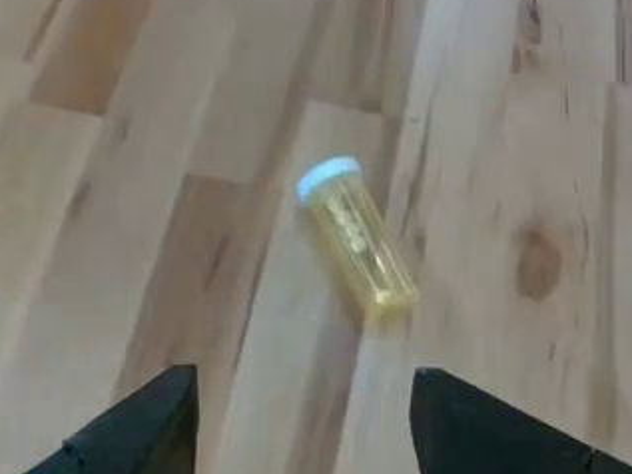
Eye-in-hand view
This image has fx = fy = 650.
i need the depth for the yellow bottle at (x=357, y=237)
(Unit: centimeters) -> 26.1
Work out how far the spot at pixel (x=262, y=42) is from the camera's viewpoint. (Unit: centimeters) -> 30.7
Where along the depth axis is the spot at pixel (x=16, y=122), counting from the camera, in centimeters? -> 27.9
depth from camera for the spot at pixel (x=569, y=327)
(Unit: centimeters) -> 25.7
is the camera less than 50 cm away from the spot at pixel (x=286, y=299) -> Yes
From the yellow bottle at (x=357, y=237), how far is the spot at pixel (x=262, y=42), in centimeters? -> 11.0
